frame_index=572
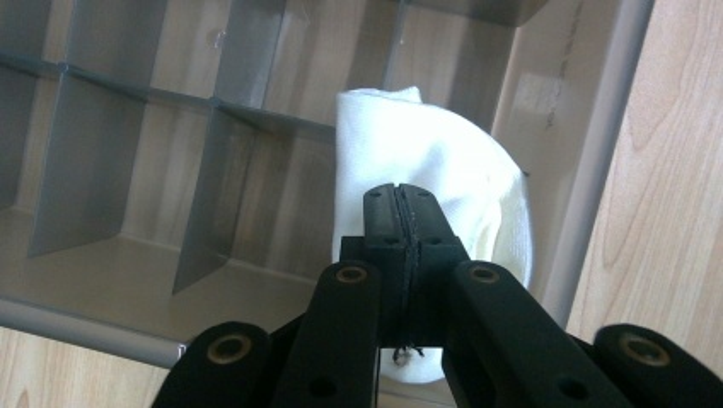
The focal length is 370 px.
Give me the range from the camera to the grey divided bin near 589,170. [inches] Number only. 4.0
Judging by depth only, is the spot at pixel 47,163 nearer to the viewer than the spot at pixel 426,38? Yes.
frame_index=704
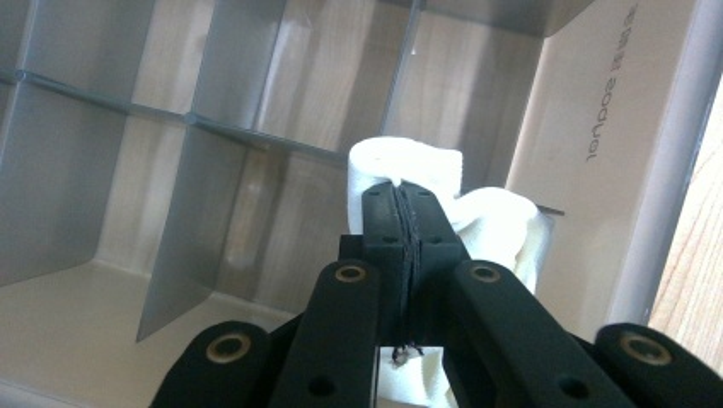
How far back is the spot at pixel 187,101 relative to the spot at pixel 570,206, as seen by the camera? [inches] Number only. 2.3
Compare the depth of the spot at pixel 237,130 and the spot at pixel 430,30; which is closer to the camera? spot at pixel 237,130
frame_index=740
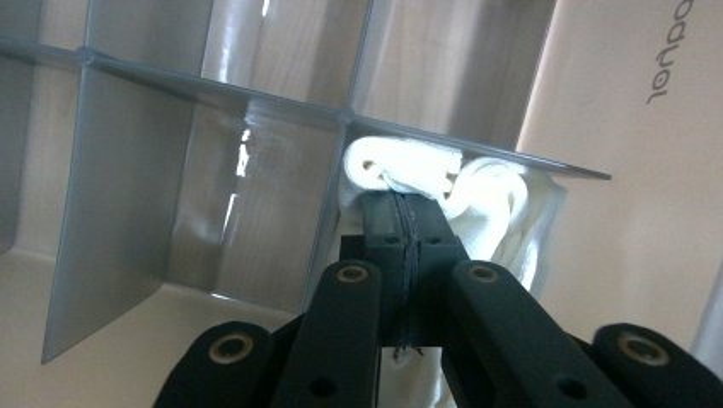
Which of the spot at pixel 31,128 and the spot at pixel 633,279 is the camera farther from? spot at pixel 31,128
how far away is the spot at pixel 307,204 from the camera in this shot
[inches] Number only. 5.2
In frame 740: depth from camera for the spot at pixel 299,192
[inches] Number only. 5.2
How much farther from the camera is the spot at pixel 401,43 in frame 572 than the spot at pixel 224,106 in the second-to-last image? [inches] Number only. 1.6
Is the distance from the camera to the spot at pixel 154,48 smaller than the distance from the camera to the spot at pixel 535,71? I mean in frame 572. No.
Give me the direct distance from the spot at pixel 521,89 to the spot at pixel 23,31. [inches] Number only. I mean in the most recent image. 6.8
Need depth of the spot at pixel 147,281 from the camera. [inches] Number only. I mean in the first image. 5.8
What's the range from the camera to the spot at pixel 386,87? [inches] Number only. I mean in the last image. 5.0
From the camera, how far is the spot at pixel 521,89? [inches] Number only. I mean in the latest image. 4.9
